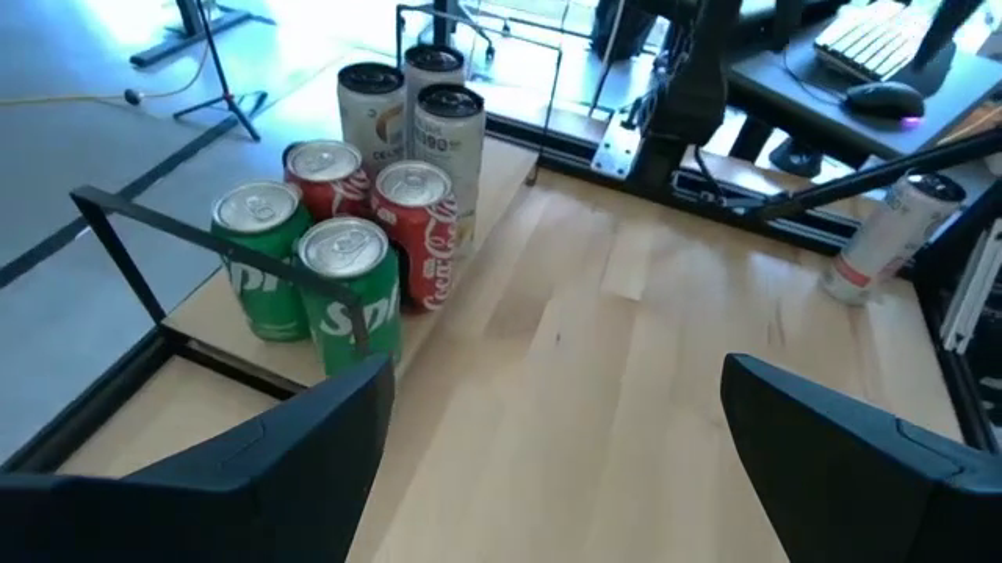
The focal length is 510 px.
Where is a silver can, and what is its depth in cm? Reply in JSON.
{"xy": [370, 80], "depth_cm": 40.3}
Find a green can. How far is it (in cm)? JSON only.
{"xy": [259, 213], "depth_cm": 33.2}
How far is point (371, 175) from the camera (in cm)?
43.7
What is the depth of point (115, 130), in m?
2.05
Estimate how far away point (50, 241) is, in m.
1.59
